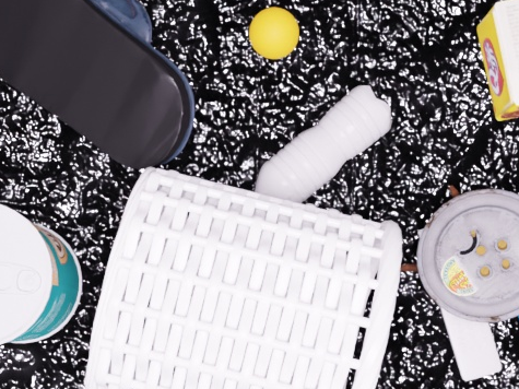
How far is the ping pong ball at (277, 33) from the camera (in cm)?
80.7
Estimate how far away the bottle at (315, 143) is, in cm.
80.6
